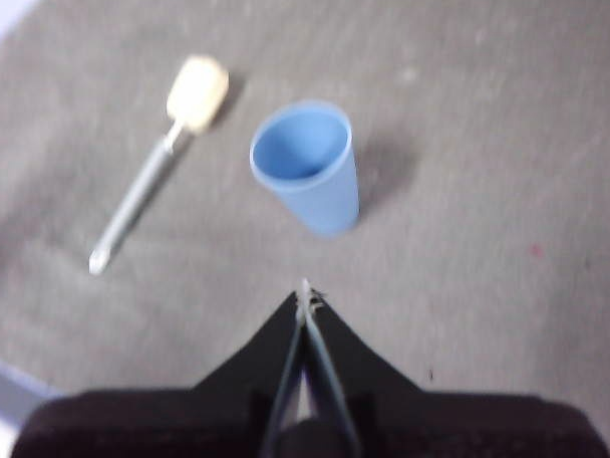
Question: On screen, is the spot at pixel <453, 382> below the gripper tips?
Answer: Yep.

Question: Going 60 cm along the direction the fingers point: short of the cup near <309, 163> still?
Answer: Nope.

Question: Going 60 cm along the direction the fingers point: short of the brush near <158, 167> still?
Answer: Nope.

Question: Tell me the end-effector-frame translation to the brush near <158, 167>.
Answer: Go 6.6 in to the left, 2.5 in down and 15.4 in forward.

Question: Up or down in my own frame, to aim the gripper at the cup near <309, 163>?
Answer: In the gripper frame, the vertical direction toward the cup near <309, 163> is down.

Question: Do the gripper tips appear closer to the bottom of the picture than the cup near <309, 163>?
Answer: Yep.

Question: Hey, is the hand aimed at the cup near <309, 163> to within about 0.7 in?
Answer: Nope.

